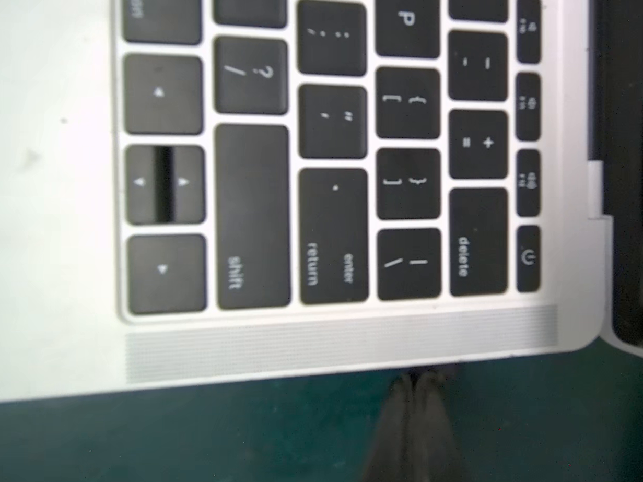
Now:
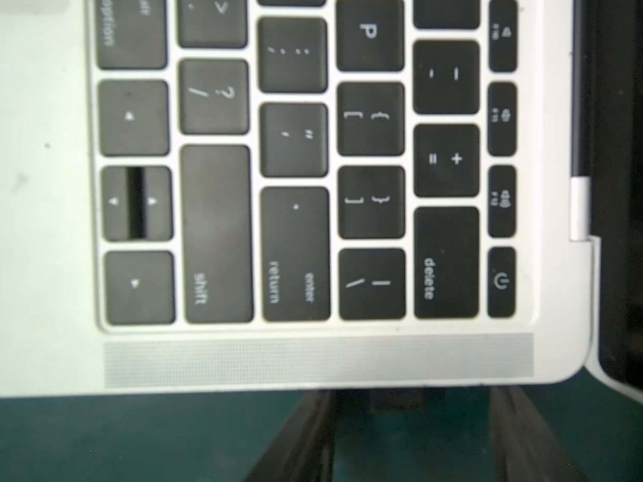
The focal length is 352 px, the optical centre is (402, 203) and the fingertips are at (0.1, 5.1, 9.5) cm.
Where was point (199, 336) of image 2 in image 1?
[232, 323]
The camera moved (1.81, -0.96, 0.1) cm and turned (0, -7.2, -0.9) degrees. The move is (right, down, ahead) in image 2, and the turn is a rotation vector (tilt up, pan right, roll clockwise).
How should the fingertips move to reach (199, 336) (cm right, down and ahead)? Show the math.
In image 1: (232, 323)
Lens distortion: small
Without the rotation = (232, 323) rotated by (0, 7.2, 0.9) degrees = (282, 315)
Shift in x = 282 - 199 = 83 px
Pixels from centre = 282 - 402 = -120 px
Depth = (focal length × move right - pixels from centre × move ahead) / shift = (352 × 1.81 - (-120) × 0.1) / 83 = (637.12 - (-12)) / 83 = 649.12 / 83 = 7.8 cm
Right of the camera ≈ -4.5 cm
Down from the camera ≈ 2.8 cm
From the fingertips = (right, down, depth) - fingertips = (-4.5, 2.8, 7.8) - (0.1, 5.1, 9.5) = (-4.6, -2.3, -1.7) cm
If I closed now, would that point be between the fingertips? no
